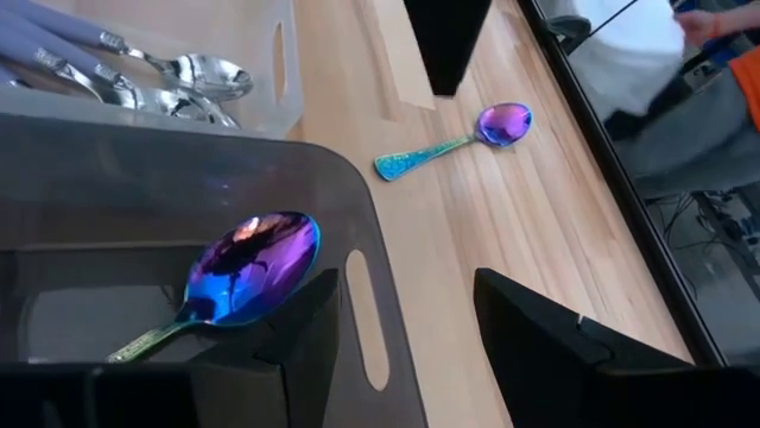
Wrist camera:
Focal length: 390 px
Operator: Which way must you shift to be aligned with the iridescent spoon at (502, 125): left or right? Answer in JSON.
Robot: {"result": "right"}
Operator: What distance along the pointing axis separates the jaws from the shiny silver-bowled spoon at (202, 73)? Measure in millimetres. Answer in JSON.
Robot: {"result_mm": 154}
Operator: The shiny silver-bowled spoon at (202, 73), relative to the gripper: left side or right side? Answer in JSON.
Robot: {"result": "left"}
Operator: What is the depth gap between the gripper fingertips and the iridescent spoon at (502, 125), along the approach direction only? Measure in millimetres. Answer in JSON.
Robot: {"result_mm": 278}
